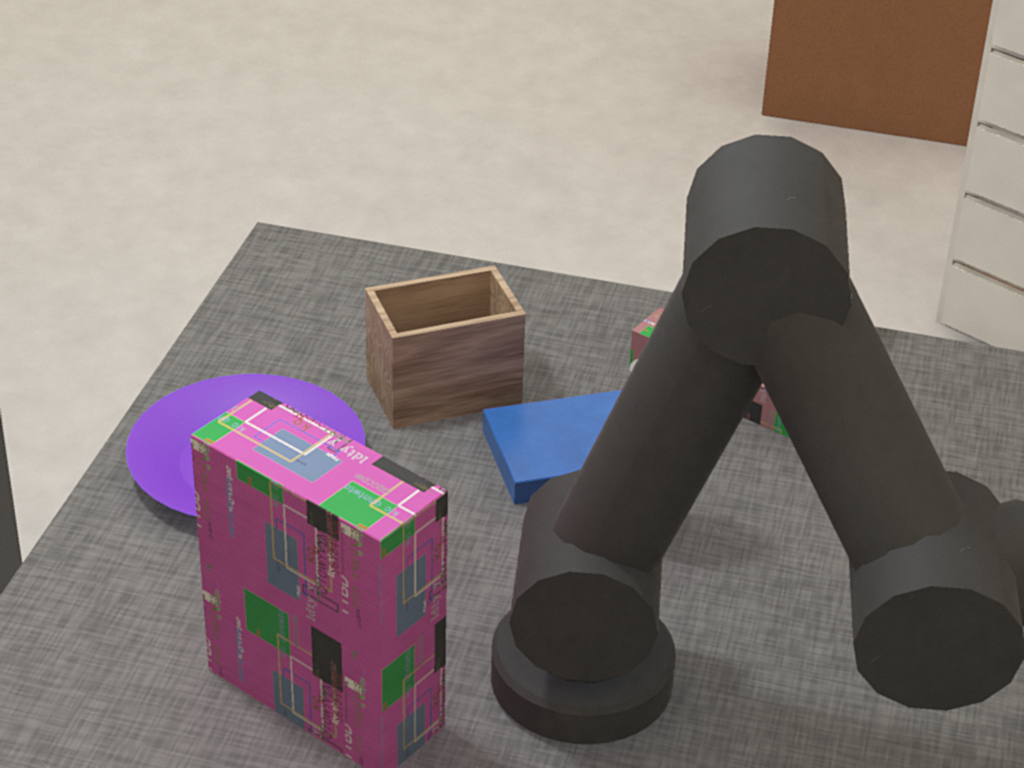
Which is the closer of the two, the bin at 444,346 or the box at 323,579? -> the box
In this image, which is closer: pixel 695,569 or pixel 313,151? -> pixel 695,569
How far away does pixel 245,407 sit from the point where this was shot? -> 1.37 m
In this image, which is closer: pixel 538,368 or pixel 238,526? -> pixel 238,526
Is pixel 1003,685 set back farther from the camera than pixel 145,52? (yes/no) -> no
